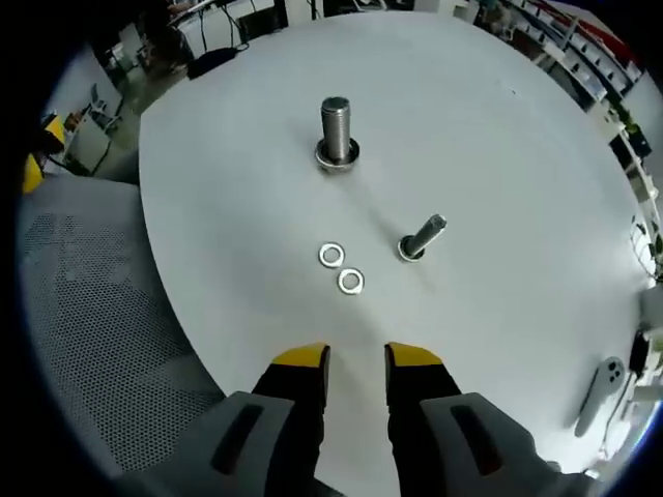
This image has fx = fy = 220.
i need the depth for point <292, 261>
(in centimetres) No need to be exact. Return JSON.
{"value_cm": 16}
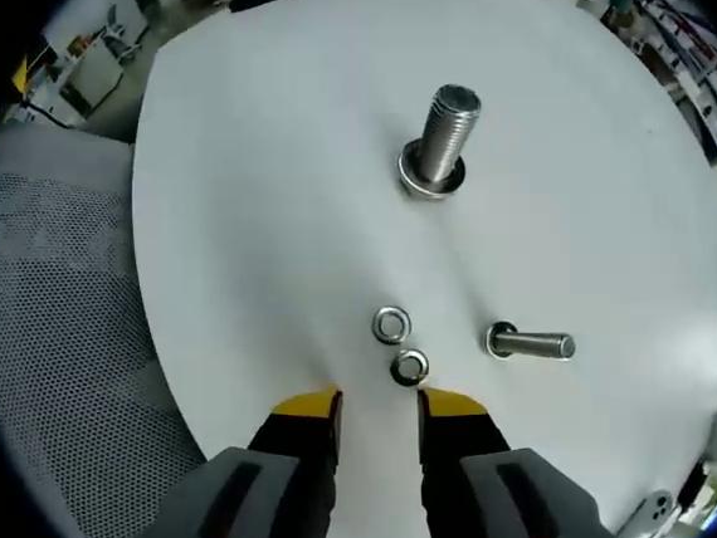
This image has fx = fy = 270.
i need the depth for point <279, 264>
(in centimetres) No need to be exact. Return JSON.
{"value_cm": 14}
